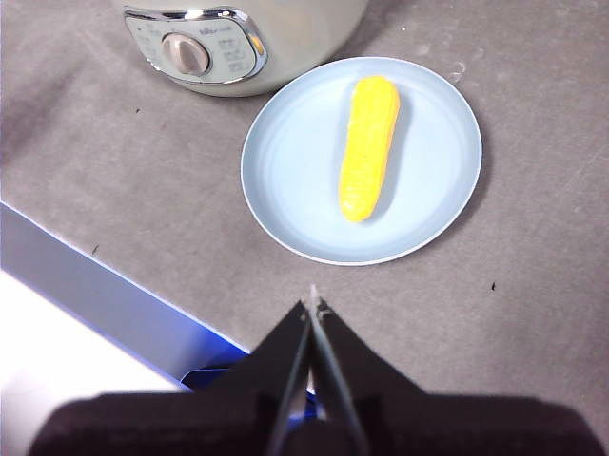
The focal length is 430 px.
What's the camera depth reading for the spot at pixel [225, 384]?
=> 8.0 cm
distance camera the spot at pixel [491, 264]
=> 32.5 cm
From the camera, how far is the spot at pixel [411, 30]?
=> 42.9 cm
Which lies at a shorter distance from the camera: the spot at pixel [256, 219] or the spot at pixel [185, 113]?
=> the spot at pixel [256, 219]
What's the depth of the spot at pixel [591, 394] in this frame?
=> 27.9 cm
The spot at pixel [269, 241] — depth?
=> 37.1 cm
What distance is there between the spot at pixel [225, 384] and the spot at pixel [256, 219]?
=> 30.6 cm
